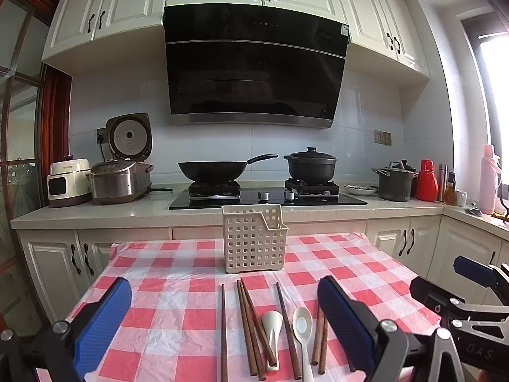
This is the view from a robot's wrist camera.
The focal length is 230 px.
the white perforated utensil basket at (255, 231) is the destination; in depth from the camera, the wok goes closer
the black pot at (310, 167) is the destination; in depth from the camera, the white perforated utensil basket at (255, 231) goes farther
With the wok as the reference, the black pot at (310, 167) lies to the right in the picture.
